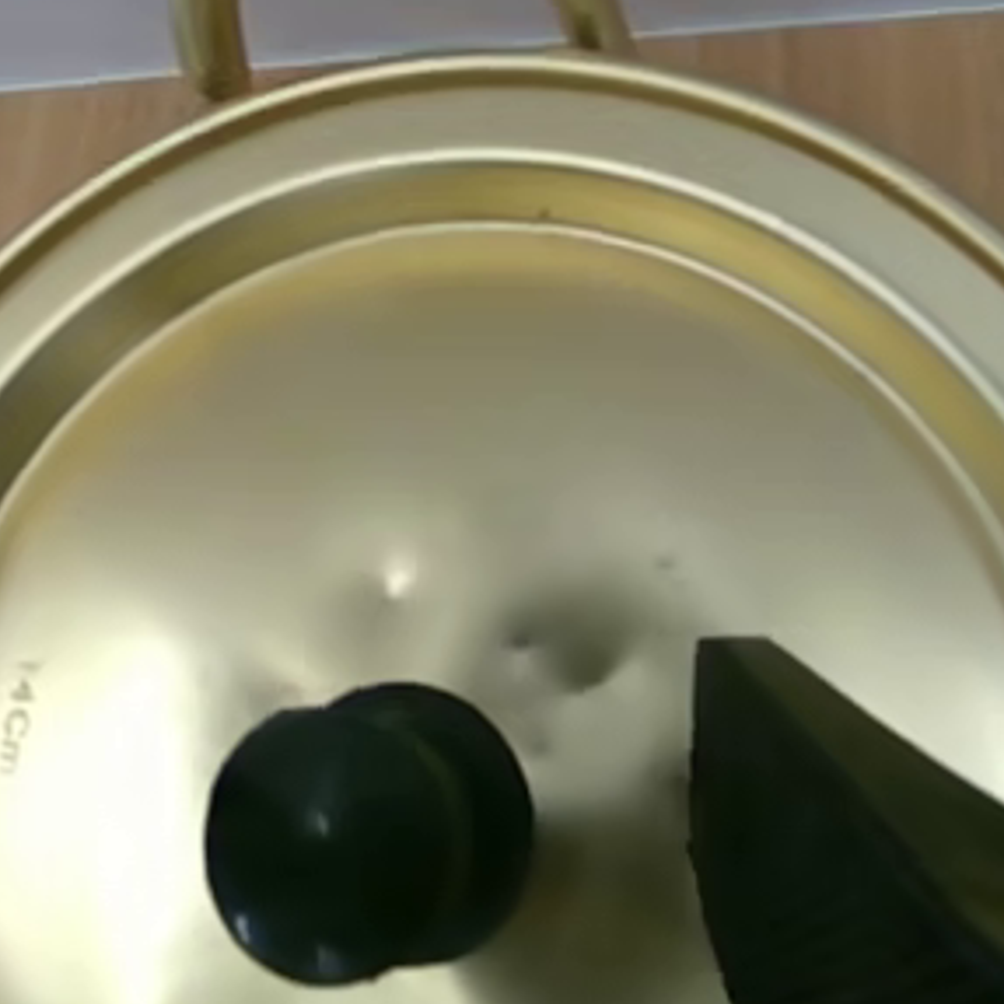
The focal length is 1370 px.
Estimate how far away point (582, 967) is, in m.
0.136
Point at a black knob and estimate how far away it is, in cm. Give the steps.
Position in the image: (362, 834)
Endpoints: (337, 701), (399, 967)
Size in pixels = √((399 - 337)² + (967 - 701)²) = 273 px
Real size ≈ 2.3 cm
Distance from the camera = focal length × real size / size in pixels = 1370 × 2.3 / 273 = 11.5 cm
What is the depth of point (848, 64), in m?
0.229
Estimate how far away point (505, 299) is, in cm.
15.9
